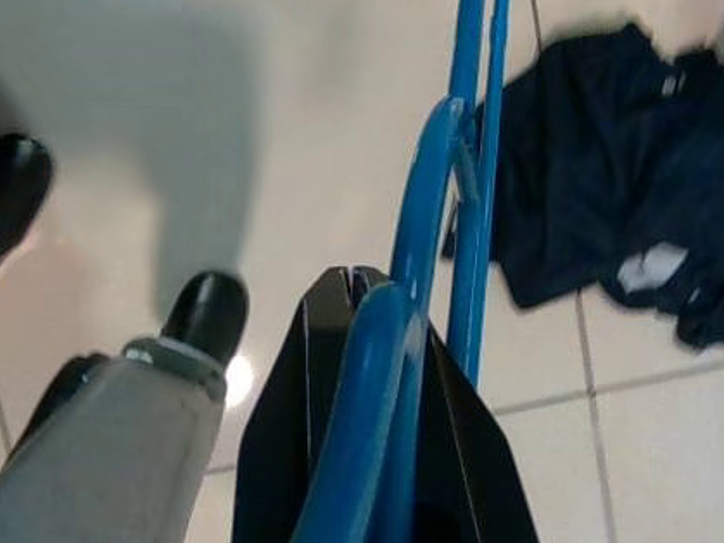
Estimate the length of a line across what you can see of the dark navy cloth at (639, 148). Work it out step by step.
True span ≈ 26.4 cm
Edges: (639, 28), (639, 306)
Span in the image = 306 - 28 = 278 px
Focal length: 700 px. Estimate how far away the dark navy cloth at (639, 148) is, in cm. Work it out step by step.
Depth = focal length × true span / span in the image = 700 × 26.4 / 278 = 66.5 cm
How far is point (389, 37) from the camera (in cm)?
67.3
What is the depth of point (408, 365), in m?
0.076
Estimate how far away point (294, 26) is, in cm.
66.7
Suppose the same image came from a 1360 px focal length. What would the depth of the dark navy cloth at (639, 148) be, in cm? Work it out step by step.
Depth = focal length × true span / span in the image = 1360 × 26.4 / 278 = 129.2 cm
